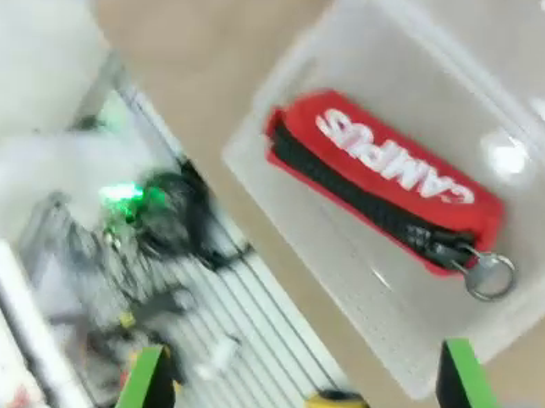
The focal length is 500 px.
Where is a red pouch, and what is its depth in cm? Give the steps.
Location: (403, 190)
Endpoints: (278, 108), (488, 250)
Span in the image = √((488 − 278)² + (250 − 108)²) = 254 px
Real span ≈ 21.2 cm
Distance = focal length × real span ÷ span in the image = 500 × 21.2 ÷ 254 = 41.7 cm
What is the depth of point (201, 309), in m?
0.817
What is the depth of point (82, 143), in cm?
77.0
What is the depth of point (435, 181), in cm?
41.0
